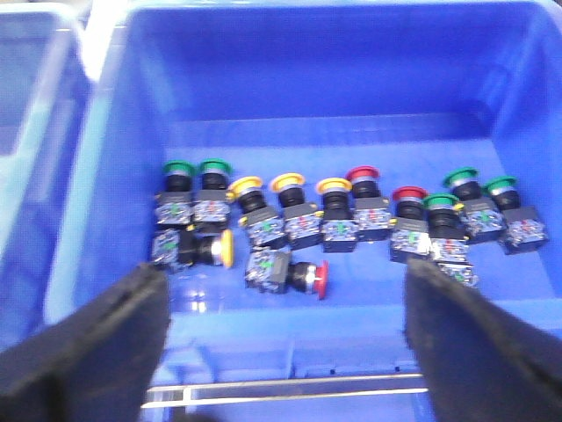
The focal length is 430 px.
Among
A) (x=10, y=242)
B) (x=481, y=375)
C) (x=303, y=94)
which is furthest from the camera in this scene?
(x=303, y=94)

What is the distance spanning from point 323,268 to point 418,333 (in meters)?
0.295

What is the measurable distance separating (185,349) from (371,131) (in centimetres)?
35.7

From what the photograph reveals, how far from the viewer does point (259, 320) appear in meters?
0.251

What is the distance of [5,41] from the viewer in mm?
432

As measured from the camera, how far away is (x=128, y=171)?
0.373m

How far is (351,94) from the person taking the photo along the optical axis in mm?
516

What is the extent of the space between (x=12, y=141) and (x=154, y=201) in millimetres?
218

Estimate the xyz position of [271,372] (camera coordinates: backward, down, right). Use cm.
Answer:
(-36.3, 15.1, -0.8)

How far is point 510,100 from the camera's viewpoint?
486mm

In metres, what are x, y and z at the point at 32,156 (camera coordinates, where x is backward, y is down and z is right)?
(-0.316, -0.025, -0.181)

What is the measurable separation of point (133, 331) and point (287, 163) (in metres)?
0.427

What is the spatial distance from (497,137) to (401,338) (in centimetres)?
32.5

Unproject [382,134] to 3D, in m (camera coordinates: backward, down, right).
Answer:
(-0.536, -0.071, 0.125)

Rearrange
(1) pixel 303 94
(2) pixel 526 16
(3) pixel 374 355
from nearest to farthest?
(3) pixel 374 355, (2) pixel 526 16, (1) pixel 303 94

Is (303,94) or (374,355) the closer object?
(374,355)

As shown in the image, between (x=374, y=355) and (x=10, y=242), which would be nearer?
(x=10, y=242)

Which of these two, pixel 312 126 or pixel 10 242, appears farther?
pixel 312 126

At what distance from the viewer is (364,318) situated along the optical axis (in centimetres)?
25.4

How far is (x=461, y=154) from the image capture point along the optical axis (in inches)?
20.41

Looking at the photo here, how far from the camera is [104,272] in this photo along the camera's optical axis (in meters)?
0.307

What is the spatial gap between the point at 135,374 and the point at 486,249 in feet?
1.415

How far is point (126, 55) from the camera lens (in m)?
0.390
